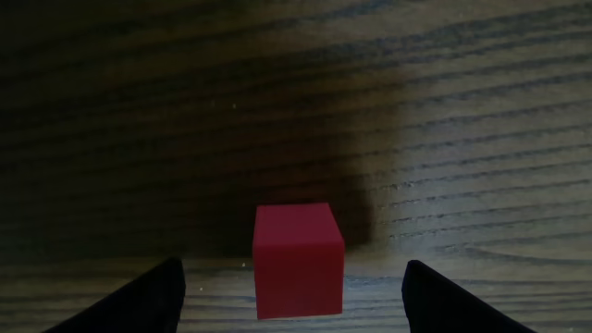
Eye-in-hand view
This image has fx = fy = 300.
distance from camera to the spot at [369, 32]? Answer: Approximately 9.9 centimetres
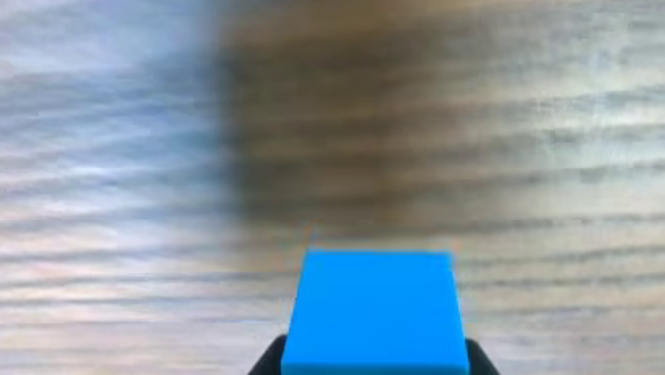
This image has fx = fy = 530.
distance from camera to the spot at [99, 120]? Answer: Approximately 10.2 centimetres
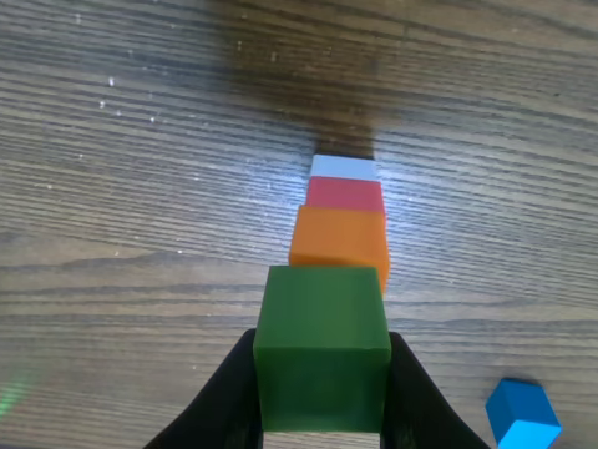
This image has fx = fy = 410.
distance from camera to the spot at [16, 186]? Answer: Approximately 19.4 centimetres
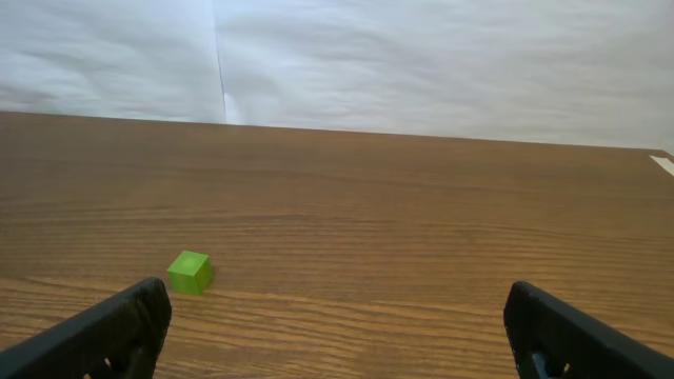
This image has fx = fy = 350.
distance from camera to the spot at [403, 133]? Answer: Approximately 62.9 centimetres
